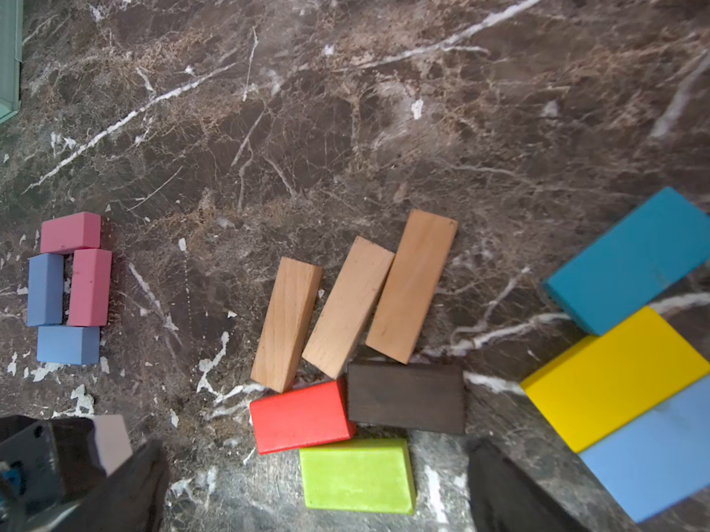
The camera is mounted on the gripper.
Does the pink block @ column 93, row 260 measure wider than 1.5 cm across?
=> Yes
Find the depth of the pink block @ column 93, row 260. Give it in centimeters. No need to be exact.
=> About 27 cm
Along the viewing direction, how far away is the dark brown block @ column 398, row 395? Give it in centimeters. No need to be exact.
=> About 18 cm
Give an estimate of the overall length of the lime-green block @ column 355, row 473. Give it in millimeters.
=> About 61 mm
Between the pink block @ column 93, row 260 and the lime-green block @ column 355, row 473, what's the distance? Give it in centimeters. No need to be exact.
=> About 25 cm
